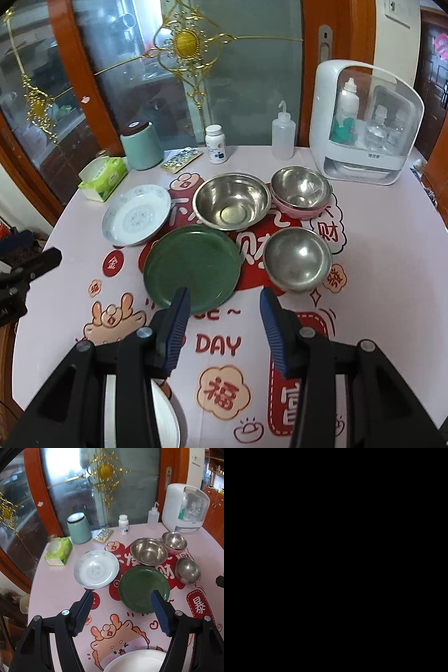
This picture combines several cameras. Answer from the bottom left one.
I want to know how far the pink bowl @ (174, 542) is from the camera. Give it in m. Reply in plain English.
From the lens, the pink bowl @ (174, 542) is about 0.43 m away.
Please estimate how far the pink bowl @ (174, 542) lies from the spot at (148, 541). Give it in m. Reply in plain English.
The distance from the pink bowl @ (174, 542) to the spot at (148, 541) is 0.13 m.
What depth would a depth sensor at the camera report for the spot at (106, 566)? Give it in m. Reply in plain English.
Looking through the camera, the spot at (106, 566) is about 0.41 m away.
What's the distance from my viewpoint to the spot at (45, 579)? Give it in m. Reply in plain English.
Measured from the camera, the spot at (45, 579) is 0.41 m away.
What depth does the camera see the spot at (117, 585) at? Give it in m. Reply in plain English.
The spot at (117, 585) lies at roughly 0.37 m from the camera.
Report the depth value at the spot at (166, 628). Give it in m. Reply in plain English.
The camera is separated from the spot at (166, 628) by 0.06 m.
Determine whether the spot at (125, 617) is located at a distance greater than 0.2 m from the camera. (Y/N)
Y
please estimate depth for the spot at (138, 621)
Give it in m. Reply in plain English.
Seen from the camera, the spot at (138, 621) lies at a depth of 0.28 m.
